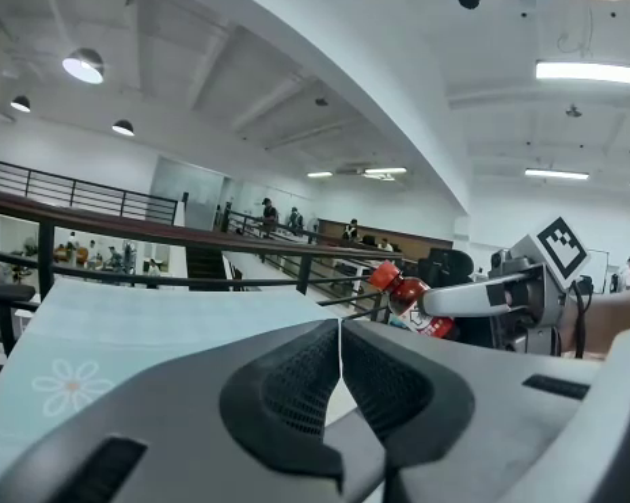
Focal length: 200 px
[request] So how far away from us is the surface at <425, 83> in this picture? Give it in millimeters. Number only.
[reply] 1801
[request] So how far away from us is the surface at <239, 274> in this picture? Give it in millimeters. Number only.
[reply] 5185
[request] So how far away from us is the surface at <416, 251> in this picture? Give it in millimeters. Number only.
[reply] 5173
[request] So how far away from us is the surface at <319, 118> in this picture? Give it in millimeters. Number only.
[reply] 4177
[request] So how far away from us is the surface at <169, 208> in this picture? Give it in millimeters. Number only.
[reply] 5433
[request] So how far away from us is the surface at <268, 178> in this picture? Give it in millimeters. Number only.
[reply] 6302
